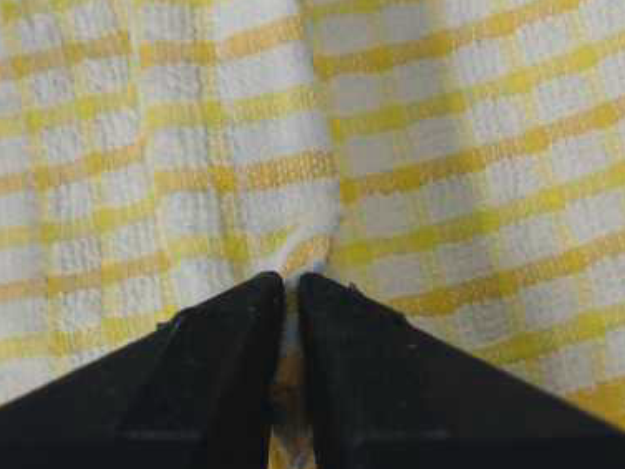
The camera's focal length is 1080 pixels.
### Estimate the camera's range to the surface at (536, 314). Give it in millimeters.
202

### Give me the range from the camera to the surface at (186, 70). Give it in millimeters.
216

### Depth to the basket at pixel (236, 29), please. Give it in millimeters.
Not in view

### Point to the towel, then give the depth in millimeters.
(529, 103), 217 millimeters

